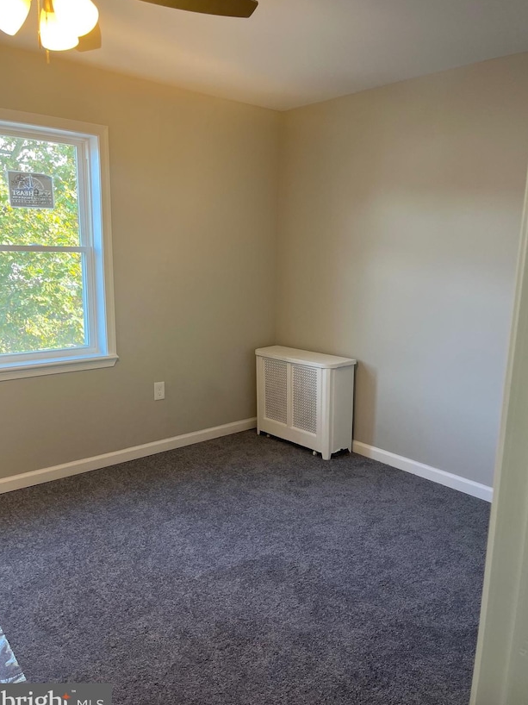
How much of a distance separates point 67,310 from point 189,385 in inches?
38.9

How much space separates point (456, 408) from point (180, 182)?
2.27 m

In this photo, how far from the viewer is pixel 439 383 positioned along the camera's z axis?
3.25 meters

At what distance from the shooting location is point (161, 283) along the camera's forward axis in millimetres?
3575

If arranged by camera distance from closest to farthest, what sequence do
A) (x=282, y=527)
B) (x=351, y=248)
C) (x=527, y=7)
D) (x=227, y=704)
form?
1. (x=227, y=704)
2. (x=527, y=7)
3. (x=282, y=527)
4. (x=351, y=248)

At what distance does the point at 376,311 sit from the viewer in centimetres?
354

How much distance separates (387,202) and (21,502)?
110 inches

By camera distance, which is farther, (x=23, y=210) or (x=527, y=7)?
(x=23, y=210)

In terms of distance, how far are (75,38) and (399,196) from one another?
2.19 m

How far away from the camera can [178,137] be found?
3.51 meters

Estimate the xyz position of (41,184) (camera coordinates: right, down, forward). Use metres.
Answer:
(-1.27, -0.96, 3.09)

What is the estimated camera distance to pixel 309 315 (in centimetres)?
400

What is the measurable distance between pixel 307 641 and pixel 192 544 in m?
0.84

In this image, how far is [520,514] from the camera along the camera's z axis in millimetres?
464

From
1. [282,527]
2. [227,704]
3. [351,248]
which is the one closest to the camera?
[227,704]

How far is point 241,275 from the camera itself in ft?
13.1

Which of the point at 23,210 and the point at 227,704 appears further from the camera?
the point at 23,210

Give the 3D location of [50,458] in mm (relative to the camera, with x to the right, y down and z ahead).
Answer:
(-1294, 644, 3255)

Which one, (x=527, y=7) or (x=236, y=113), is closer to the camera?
(x=527, y=7)

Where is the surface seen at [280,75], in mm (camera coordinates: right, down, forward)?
(96, -1621, 3145)

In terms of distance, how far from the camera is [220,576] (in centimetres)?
233

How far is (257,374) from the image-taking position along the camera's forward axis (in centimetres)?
405

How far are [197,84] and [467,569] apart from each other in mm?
3122
